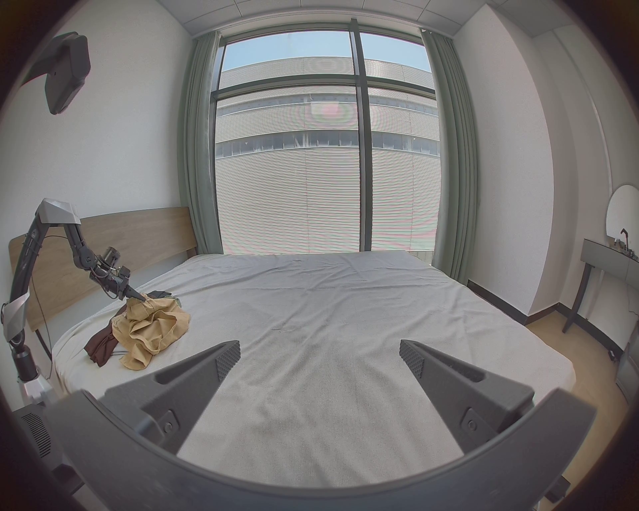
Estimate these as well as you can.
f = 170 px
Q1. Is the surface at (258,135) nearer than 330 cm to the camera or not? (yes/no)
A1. Yes.

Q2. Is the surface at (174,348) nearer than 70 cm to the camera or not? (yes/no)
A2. Yes.

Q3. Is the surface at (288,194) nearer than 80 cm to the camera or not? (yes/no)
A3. No.

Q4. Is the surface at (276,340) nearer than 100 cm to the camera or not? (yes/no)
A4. Yes.

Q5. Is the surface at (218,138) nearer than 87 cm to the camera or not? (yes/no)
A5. No.

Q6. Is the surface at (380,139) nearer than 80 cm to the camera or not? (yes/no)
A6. No.

